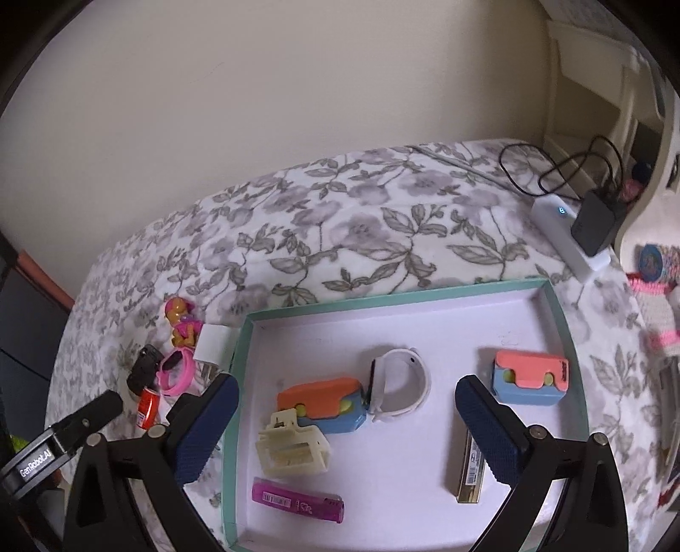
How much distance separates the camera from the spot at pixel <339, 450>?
7.4 in
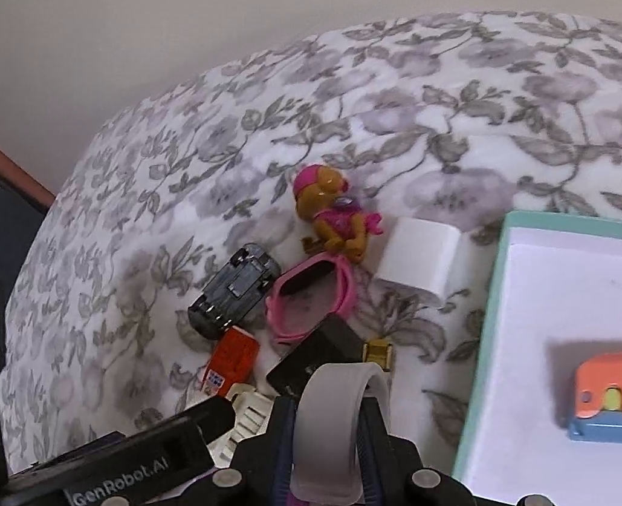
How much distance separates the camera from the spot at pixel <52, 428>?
12.8 in
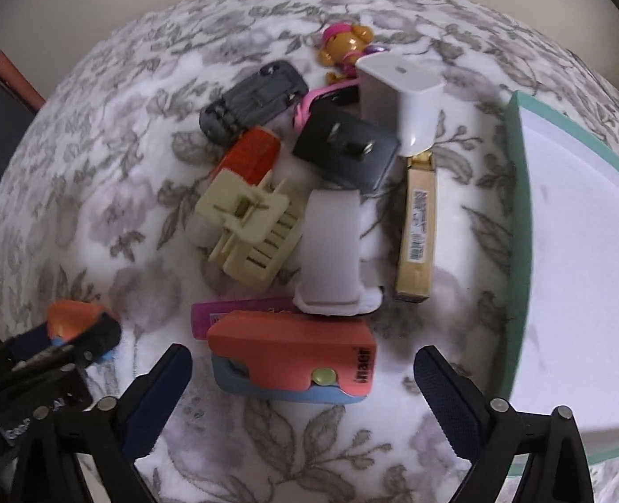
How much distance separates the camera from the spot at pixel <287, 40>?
8.2 in
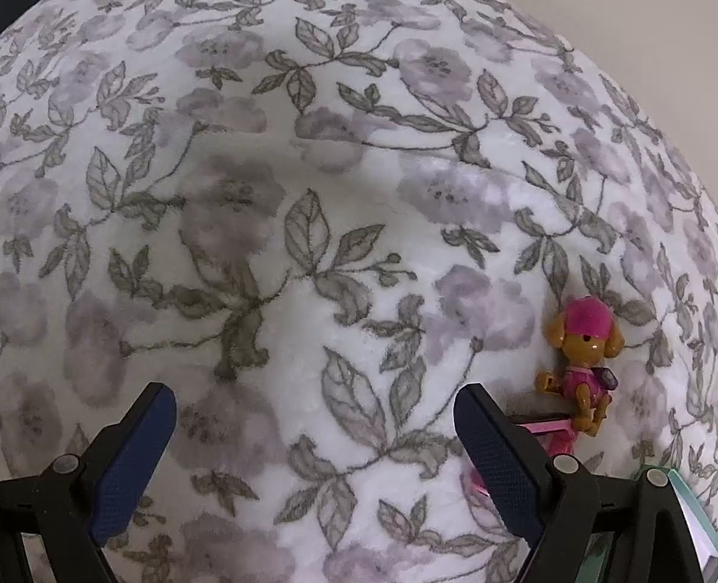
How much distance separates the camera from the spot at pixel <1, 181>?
7.2 in
